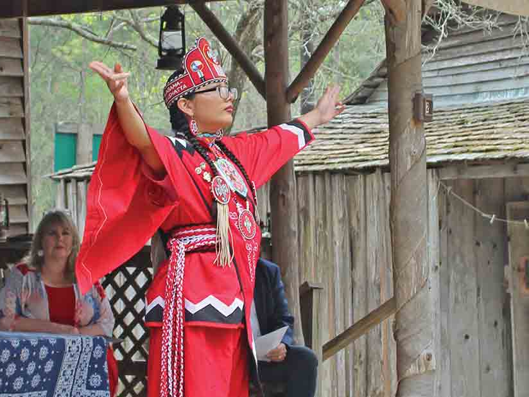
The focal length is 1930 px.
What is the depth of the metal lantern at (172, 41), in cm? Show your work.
Edge pixels: (175, 5), (169, 70)
Real size ≈ 40.1 cm
Apparent size = sqrt((175 - 169)^2 + (70 - 5)^2) = 65 px
Depth = focal length * real size / apparent size = 1930 * 40.1 / 65 = 1190.7 cm
